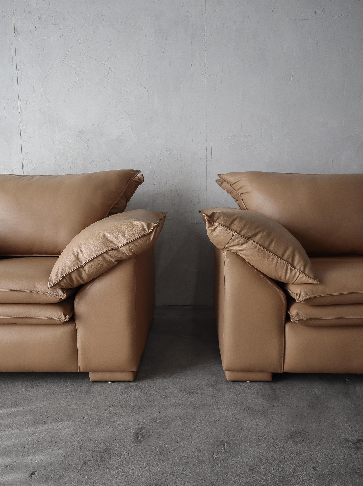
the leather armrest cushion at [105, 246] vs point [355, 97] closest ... the leather armrest cushion at [105, 246]
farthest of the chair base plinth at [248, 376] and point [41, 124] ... point [41, 124]
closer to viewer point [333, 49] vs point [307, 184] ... point [307, 184]
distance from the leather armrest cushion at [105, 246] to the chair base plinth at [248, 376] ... 2.4 feet
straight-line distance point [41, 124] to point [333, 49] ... 5.5 feet
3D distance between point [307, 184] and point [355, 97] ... 2.5 feet
